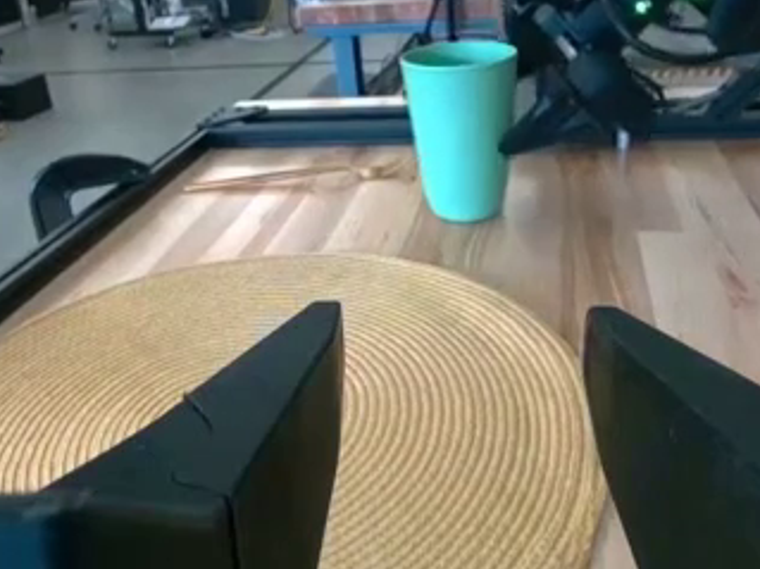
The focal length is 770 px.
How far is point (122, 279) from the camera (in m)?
0.537
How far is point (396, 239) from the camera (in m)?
0.568
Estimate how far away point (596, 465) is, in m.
0.333
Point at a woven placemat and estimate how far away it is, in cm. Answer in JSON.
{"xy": [468, 489], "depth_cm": 32.5}
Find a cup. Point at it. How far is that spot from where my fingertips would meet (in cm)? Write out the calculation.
Where the fingertips would meet: pixel (479, 347), depth ~ 11.0 cm
Cup: pixel (458, 74), depth ~ 52.5 cm
Forward = object depth - fingertip depth = 52.5 - 11.0 = 41.5 cm
Right of the fingertips ~ 2.4 cm
Down from the fingertips ~ -11.2 cm
Straight-line distance = sqrt(forward**2 + right**2 + down**2) = sqrt(41.5**2 + 2.4**2 + (-11.2)**2) = 43.1 cm
